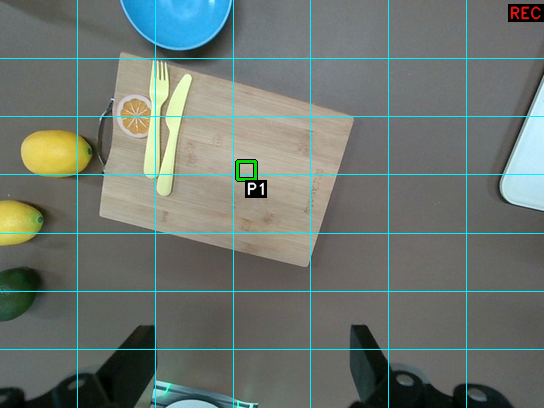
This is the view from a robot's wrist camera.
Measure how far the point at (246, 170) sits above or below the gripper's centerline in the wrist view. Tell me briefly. About 8.8 cm up.
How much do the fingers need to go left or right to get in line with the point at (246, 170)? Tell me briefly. About 3.0 cm left, I think.
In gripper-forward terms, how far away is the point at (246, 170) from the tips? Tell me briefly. Close to 32.1 cm.
